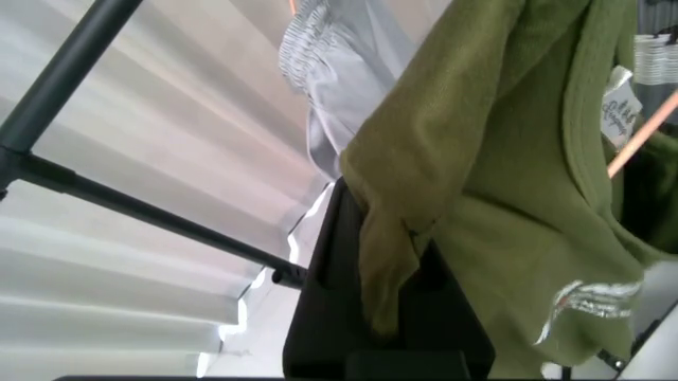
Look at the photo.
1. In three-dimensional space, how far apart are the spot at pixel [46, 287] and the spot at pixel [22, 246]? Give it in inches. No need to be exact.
Close to 6in.
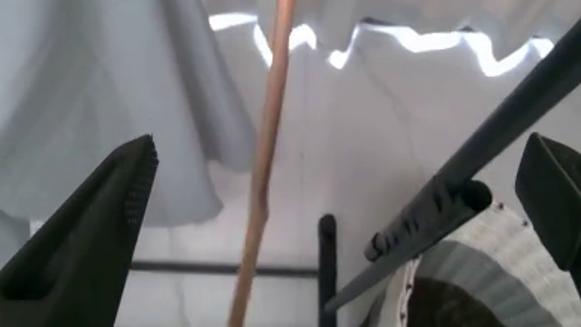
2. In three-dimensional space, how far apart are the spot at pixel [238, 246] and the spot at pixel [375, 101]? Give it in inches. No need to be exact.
Close to 20in.
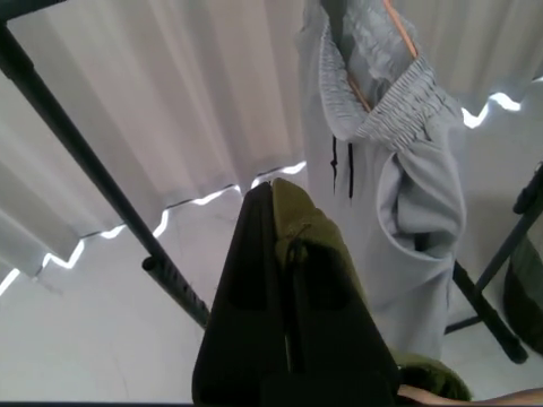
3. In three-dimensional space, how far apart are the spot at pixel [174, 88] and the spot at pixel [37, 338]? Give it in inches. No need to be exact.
Close to 41in.
